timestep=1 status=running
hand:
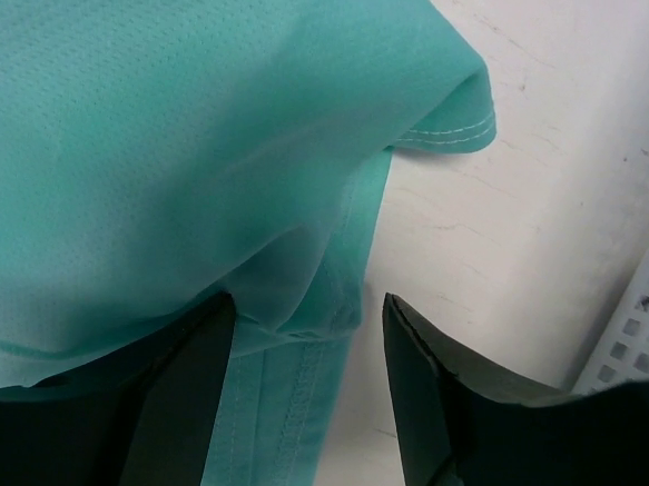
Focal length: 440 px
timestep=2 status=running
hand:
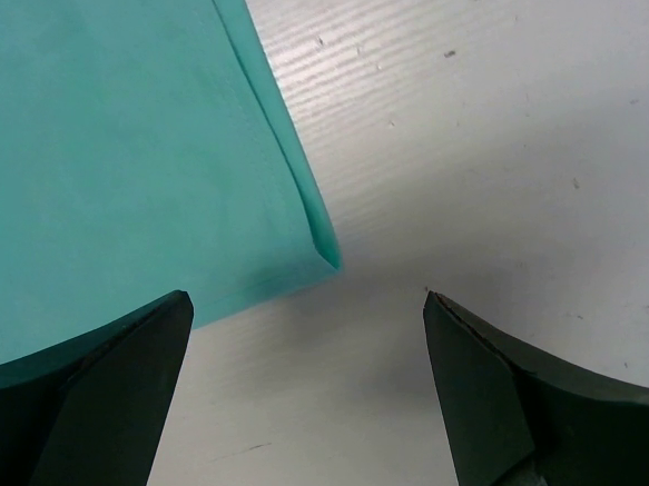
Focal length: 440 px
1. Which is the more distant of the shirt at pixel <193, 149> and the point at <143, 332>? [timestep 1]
the point at <143, 332>
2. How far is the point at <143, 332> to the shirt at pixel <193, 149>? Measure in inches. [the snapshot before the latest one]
2.0 inches
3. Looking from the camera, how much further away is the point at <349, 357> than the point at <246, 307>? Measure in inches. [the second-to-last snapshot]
1.1 inches
